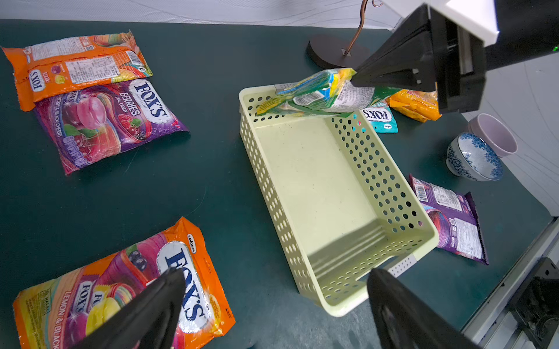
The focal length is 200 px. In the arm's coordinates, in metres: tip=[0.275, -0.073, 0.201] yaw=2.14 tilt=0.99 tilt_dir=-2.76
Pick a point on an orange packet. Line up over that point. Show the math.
Orange packet: pixel (63, 66)
Where the gripper would land: (237, 281)
Offset right in the image: about -0.280 m
Offset up in the image: about 0.261 m
Image right, in the arm's axes = (cos(yaw), sin(yaw)) = (cos(2.14), sin(2.14)) = (-0.539, 0.842)
Image up, in the arm's axes = (-sin(yaw), cos(yaw)) = (-0.842, -0.539)
Move = offset right * image right + offset up * image up = -0.280 * (-0.539, 0.842) + 0.261 * (-0.842, -0.539) = (-0.069, -0.376) m
Target = tip + move = (0.275, -0.073) + (-0.069, -0.376) = (0.206, -0.449) m
Length of the move = sqrt((-0.069)^2 + (-0.376)^2) = 0.382 m
Lined up before moving (within 0.02 m)? 0.382 >= 0.02, so no
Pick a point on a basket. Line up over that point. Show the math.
Basket: pixel (350, 218)
Where the gripper would land: (237, 281)
Offset right in the image: about 0.183 m
Offset up in the image: about 0.089 m
Image right, in the arm's axes = (cos(yaw), sin(yaw)) = (cos(2.14), sin(2.14)) = (-0.539, 0.842)
Image up, in the arm's axes = (-sin(yaw), cos(yaw)) = (-0.842, -0.539)
Move = offset right * image right + offset up * image up = 0.183 * (-0.539, 0.842) + 0.089 * (-0.842, -0.539) = (-0.174, 0.106) m
Target = tip + move = (0.275, -0.073) + (-0.174, 0.106) = (0.101, 0.033) m
Length of the move = sqrt((-0.174)^2 + 0.106^2) = 0.204 m
Lined up before moving (within 0.02 m)? 0.204 >= 0.02, so no
